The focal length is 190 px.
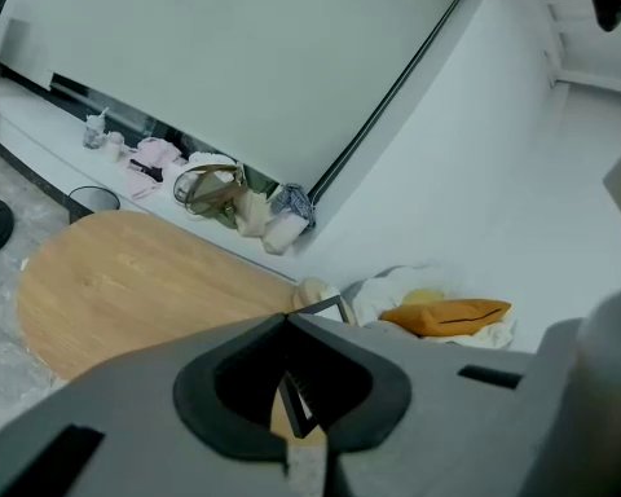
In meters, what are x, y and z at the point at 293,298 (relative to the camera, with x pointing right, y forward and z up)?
(-0.056, 0.654, -0.168)

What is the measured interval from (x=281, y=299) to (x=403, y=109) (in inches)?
37.17

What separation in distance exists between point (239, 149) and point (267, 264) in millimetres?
590

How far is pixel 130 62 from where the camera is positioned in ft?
1.328

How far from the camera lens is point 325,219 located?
0.924m

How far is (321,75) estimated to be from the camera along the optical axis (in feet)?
2.294

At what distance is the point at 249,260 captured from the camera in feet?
2.989

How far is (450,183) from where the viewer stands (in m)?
0.905

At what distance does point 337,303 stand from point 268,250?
60.1cm

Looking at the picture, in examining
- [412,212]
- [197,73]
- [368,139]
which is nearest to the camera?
[197,73]

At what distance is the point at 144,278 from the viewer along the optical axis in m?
0.347

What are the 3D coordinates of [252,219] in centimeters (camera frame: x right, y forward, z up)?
(-24.4, 79.8, 12.2)

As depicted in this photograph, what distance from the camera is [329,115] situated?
2.735 ft

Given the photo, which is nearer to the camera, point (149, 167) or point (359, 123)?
point (149, 167)

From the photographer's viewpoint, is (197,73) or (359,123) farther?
(359,123)

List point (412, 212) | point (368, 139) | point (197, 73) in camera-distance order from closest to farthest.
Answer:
point (197, 73) → point (368, 139) → point (412, 212)

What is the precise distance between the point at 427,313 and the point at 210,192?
0.953 meters

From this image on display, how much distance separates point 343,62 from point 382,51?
9.09 inches

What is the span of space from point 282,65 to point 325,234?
0.809 m

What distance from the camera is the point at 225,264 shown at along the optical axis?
0.569m

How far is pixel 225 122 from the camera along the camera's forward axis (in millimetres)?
733

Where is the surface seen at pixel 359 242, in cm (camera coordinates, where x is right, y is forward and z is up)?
(24.5, 99.0, 2.7)

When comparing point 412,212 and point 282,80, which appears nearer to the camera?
point 282,80
